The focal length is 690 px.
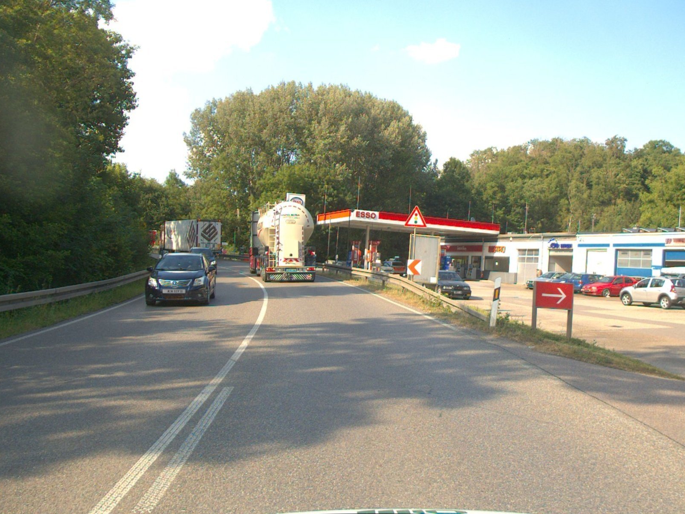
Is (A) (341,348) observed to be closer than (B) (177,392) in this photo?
No

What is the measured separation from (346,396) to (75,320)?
35.1 feet

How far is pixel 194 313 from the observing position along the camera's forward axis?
17977 millimetres

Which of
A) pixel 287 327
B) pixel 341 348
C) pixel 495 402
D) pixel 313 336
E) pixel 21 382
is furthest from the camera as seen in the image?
pixel 287 327

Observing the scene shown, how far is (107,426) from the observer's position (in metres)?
6.29

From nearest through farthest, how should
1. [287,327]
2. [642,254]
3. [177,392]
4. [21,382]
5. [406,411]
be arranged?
[406,411], [177,392], [21,382], [287,327], [642,254]

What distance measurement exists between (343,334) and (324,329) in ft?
3.33

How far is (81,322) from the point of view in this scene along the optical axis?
51.4 feet

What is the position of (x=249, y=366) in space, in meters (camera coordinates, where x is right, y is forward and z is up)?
(-1.27, 9.56, -1.43)

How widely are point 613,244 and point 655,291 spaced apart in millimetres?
17467

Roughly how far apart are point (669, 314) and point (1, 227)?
26.3 metres

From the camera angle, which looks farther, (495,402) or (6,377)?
(6,377)

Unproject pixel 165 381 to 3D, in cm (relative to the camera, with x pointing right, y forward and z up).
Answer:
(-213, 846, -142)

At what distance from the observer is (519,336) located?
13.0m

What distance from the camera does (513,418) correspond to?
6.57m

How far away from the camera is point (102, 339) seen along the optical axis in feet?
41.1

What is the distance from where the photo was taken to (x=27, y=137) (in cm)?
2234

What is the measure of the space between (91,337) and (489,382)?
7.80m

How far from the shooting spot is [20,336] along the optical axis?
1340cm

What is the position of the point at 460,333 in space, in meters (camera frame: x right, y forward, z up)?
(2.28, 13.25, -1.40)

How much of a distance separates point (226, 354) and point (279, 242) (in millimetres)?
22727

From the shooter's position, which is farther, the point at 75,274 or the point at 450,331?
the point at 75,274

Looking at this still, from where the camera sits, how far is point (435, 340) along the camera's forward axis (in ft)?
40.0
